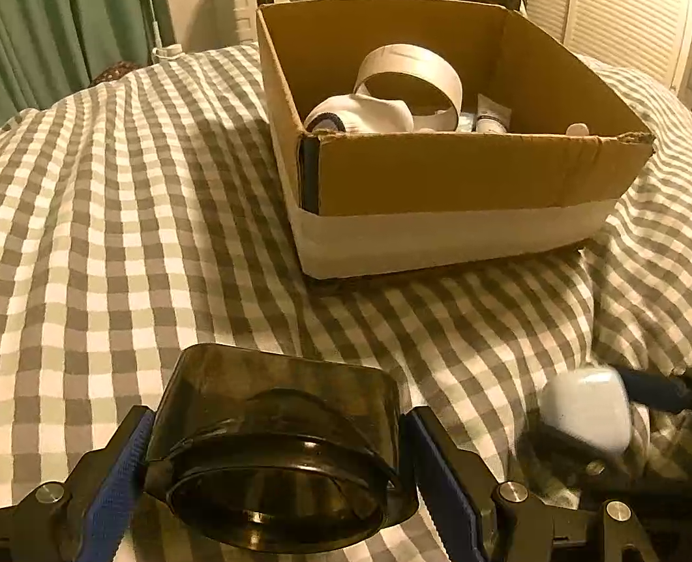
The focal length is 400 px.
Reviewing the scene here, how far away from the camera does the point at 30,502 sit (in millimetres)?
53

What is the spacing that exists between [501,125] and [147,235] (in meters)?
0.258

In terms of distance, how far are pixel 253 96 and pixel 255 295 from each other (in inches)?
8.43

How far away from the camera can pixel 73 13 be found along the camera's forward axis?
51.91 inches

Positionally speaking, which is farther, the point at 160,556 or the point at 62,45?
the point at 62,45

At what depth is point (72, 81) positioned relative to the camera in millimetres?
1527

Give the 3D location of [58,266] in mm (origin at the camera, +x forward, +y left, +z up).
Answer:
(135, 118, 8)

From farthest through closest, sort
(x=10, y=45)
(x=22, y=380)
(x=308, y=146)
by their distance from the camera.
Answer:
(x=10, y=45)
(x=308, y=146)
(x=22, y=380)

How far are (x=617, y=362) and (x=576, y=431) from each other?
2.81 inches

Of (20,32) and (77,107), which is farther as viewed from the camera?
(20,32)

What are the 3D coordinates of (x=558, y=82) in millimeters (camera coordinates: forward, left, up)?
(246, -166, 149)

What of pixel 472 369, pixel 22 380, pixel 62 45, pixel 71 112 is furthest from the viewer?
pixel 62 45

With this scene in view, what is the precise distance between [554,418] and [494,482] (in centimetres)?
10.6

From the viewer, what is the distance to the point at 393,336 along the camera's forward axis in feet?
0.685

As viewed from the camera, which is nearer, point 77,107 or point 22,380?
point 22,380

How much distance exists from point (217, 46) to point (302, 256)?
2.060 metres

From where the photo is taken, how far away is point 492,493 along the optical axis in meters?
0.074

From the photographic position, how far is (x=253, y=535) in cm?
9.9

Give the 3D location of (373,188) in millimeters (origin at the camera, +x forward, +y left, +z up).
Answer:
(162, -12, 38)

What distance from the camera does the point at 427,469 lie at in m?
0.092

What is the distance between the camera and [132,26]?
1.536 m

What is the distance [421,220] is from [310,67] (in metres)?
0.177

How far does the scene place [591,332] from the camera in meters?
0.220
